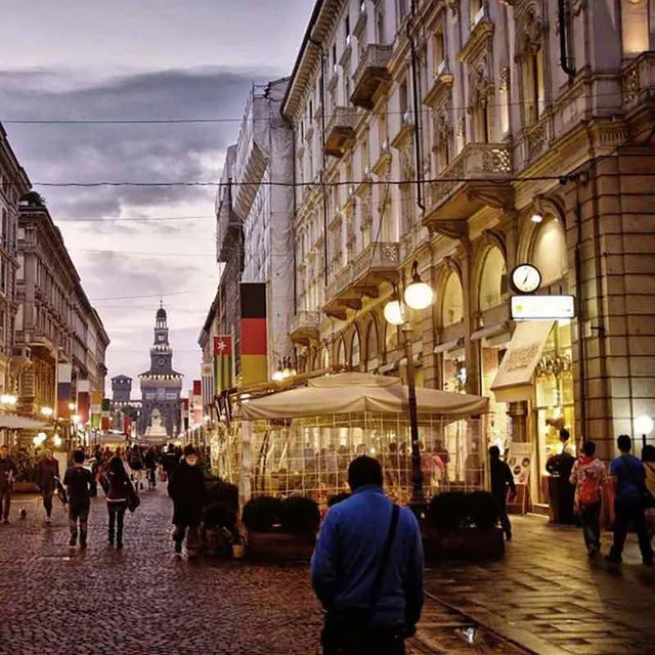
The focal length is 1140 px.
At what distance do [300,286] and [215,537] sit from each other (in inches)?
1756

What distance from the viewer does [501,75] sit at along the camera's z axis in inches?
1087

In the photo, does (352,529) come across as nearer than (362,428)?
Yes

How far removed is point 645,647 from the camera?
979 centimetres

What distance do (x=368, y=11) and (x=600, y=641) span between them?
35.3 meters

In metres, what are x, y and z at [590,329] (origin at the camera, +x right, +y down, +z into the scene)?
(5.20, 0.03, 22.50)

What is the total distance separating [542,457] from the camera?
26031mm

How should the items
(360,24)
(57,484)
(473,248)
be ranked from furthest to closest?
(360,24), (473,248), (57,484)

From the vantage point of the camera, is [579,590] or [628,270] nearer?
[579,590]

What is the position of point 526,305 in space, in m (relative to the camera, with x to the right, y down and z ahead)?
(4.01, -0.44, 22.91)

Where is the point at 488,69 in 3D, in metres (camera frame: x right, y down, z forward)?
(4.07, -6.53, 28.70)

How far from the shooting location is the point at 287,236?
6406 cm

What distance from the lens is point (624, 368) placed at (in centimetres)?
2183

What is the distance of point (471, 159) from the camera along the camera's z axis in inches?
1059

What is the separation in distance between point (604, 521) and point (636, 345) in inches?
136

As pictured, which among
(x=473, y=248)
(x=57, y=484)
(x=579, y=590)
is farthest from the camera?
(x=473, y=248)

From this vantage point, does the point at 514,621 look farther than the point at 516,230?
No

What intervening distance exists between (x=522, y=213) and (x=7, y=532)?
13.5m

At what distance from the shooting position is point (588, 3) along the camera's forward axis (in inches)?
887

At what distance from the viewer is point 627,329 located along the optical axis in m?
21.9

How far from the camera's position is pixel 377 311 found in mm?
42656

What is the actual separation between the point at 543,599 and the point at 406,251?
25028 millimetres

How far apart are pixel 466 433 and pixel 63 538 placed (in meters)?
8.19
